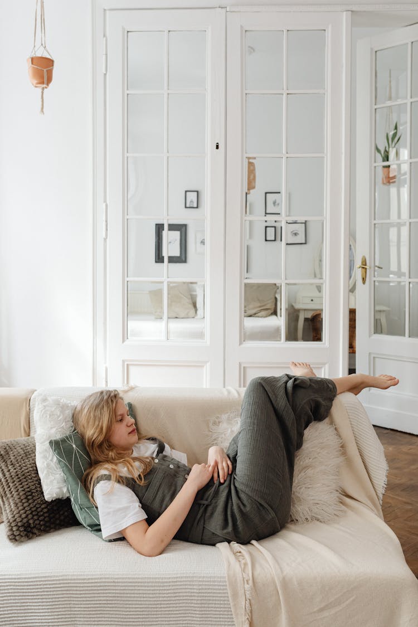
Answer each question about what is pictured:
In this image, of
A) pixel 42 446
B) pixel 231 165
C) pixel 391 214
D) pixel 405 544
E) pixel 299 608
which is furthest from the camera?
pixel 391 214

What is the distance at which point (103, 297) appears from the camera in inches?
140

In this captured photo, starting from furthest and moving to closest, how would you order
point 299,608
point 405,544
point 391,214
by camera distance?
point 391,214, point 405,544, point 299,608

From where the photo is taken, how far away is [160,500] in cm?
169

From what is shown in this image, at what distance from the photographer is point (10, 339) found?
12.4ft

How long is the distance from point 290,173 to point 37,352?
196 cm

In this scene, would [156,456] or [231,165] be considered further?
[231,165]

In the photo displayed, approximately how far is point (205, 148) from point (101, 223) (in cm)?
78

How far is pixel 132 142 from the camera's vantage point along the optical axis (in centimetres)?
351

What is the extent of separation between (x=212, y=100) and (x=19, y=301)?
68.9 inches

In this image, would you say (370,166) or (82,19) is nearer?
(82,19)

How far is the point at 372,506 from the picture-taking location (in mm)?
1901

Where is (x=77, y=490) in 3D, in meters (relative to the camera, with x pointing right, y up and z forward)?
(-0.39, -0.52, 1.70)

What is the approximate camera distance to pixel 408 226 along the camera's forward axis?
4.00 m

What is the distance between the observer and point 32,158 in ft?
11.9

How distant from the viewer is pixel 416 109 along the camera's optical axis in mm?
3930

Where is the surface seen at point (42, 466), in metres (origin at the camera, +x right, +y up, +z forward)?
(-0.51, -0.47, 1.76)

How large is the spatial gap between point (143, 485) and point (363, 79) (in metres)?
3.57

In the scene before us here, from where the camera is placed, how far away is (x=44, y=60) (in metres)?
2.77

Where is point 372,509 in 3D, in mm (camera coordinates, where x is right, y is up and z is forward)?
(536, -641, 1890)

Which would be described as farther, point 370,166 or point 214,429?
point 370,166

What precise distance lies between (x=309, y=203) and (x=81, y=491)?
2378 mm

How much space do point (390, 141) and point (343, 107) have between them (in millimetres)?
857
